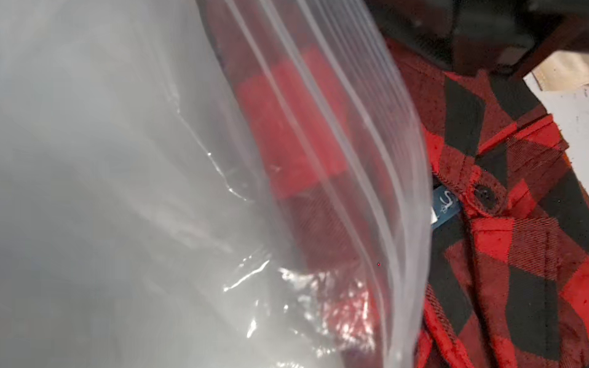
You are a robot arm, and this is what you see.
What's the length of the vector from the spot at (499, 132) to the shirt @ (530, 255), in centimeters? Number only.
6.1
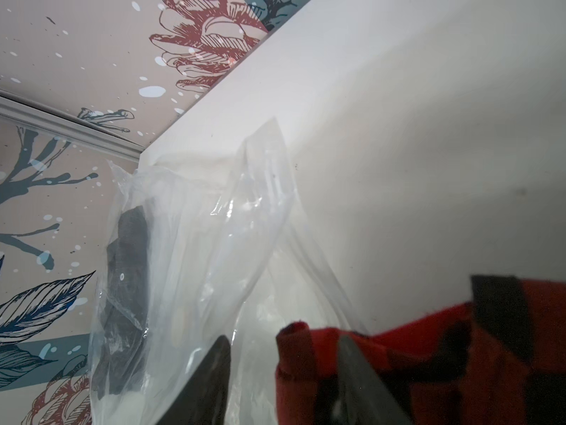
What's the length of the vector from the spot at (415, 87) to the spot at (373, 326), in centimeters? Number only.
14.4
